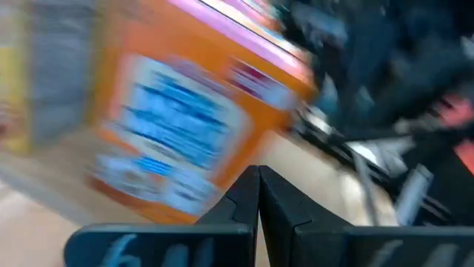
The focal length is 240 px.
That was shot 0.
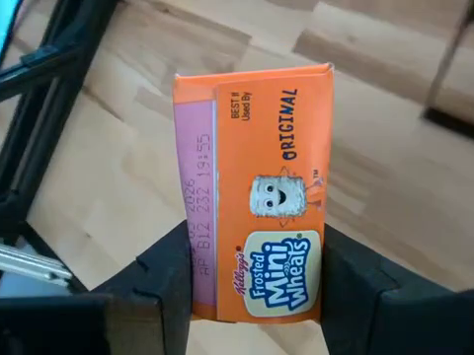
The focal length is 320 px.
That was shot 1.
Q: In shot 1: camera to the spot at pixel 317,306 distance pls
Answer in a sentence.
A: From the lens, the spot at pixel 317,306 is about 88 mm away.
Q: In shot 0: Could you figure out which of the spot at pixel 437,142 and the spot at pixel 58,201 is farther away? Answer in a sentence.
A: Of the spot at pixel 437,142 and the spot at pixel 58,201, the more distant from the viewpoint is the spot at pixel 437,142.
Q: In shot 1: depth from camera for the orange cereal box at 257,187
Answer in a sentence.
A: In camera coordinates, the orange cereal box at 257,187 has a depth of 83 mm.
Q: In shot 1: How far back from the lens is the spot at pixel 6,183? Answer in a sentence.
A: Seen from the camera, the spot at pixel 6,183 lies at a depth of 400 mm.
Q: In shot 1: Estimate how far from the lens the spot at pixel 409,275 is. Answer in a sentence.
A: Relative to the camera, the spot at pixel 409,275 sits at a depth of 69 mm.
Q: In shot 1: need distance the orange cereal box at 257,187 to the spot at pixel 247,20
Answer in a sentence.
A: The orange cereal box at 257,187 and the spot at pixel 247,20 are 249 mm apart.
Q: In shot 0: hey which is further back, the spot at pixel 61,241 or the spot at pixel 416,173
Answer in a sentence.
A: Comparing the spot at pixel 61,241 with the spot at pixel 416,173, the object at greater depth is the spot at pixel 416,173.
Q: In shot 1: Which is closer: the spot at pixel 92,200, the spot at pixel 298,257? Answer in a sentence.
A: Of the spot at pixel 92,200 and the spot at pixel 298,257, the shallower in depth is the spot at pixel 298,257.
